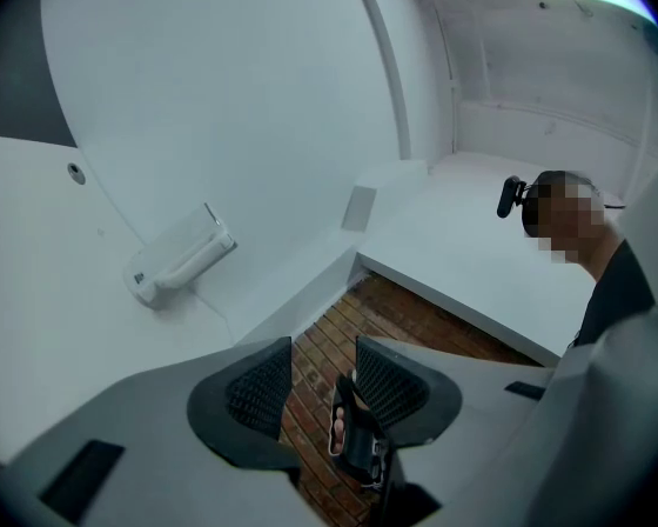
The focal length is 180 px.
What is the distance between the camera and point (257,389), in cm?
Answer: Approx. 6.4 cm
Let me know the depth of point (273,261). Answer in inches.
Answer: Approx. 26.5 in
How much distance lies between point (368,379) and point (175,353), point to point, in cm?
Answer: Approx. 37.2 cm
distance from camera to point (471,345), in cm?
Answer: Approx. 48.2 cm
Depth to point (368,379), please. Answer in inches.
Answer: Approx. 3.5 in
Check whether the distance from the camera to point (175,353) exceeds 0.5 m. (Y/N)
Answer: N
